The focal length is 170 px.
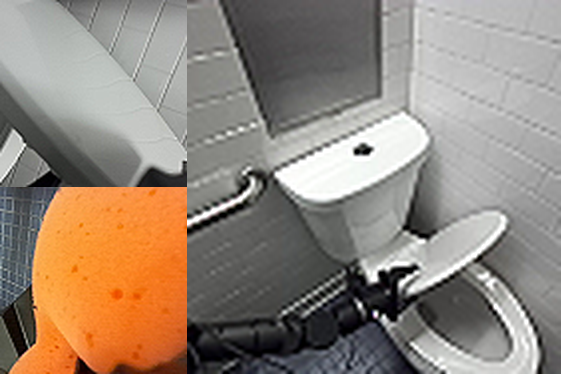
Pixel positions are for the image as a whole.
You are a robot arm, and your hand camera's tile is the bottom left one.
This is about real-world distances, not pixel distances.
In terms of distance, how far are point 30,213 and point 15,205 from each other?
0.305 ft

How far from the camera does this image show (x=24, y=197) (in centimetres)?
64.5

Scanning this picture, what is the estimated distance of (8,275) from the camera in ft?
2.537

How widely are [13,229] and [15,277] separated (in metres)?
0.213

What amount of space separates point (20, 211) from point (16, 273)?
0.266 metres

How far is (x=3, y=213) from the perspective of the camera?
0.709 meters

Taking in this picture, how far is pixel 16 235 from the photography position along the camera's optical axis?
703 millimetres

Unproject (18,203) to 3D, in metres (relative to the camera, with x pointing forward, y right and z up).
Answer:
(0.663, -0.299, 0.309)

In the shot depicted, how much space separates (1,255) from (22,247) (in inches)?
6.03

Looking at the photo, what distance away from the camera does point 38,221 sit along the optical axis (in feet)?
2.105

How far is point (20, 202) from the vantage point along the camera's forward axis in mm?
656

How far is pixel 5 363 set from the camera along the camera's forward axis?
17.59 inches

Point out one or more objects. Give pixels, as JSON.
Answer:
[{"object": "bright orange soft sponge", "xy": [138, 271]}]

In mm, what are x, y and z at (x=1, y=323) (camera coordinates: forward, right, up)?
(434, -248, -115)

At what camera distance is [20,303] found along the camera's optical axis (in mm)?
456
